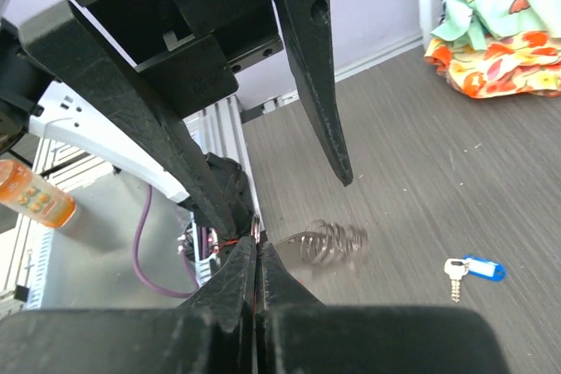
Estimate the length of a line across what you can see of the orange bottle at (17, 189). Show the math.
Physical size ≈ 8.0 cm
Edge pixels: (6, 206), (30, 170)
Size in the image = √((30 − 6)² + (206 − 170)²) = 43 px
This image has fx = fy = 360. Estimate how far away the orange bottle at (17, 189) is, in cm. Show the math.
Depth = focal length × physical size ÷ size in the image = 360 × 8.0 ÷ 43 = 67.0 cm
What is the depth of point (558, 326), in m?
0.375
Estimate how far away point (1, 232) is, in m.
2.243
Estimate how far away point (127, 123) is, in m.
0.150
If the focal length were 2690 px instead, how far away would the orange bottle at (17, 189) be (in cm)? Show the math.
Depth = focal length × physical size ÷ size in the image = 2690 × 8.0 ÷ 43 = 500.5 cm
